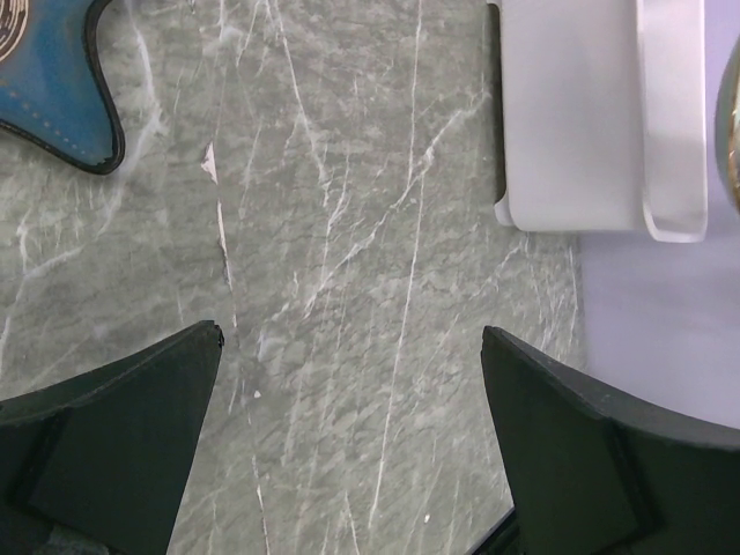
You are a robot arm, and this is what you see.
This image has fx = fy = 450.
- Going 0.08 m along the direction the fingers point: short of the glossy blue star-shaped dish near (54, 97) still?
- Yes.
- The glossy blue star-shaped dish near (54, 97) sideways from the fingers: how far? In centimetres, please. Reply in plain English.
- To line the gripper up with the glossy blue star-shaped dish near (54, 97), it needs to move 15.1 cm to the left.
